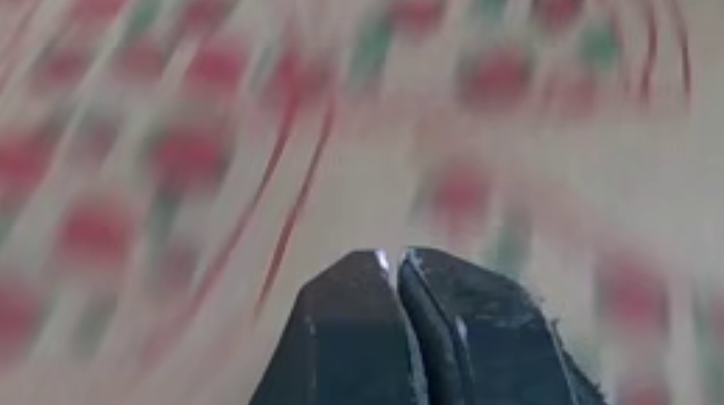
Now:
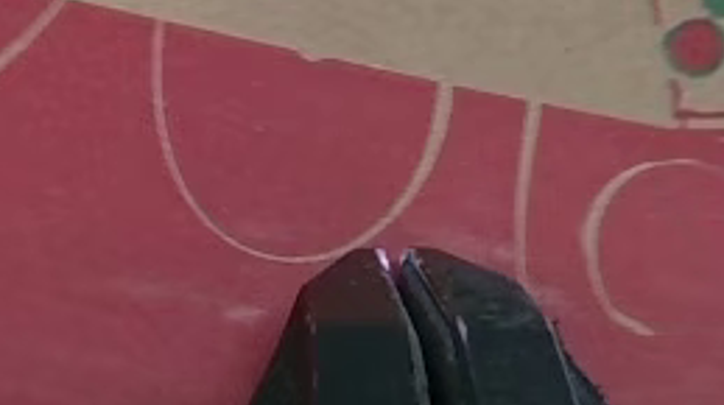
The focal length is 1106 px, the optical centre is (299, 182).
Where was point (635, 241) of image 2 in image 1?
out of view
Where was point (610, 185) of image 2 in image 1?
out of view
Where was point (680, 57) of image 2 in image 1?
out of view
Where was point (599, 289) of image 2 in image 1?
out of view
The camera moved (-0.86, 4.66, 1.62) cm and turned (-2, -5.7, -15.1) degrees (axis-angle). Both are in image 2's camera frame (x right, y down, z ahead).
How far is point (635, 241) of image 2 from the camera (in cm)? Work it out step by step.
Same point in image 1: out of view, so can't triangulate
Estimated depth ~ 10.4 cm
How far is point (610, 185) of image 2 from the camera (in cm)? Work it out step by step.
Same point in image 1: out of view, so can't triangulate
Estimated depth ~ 10.6 cm
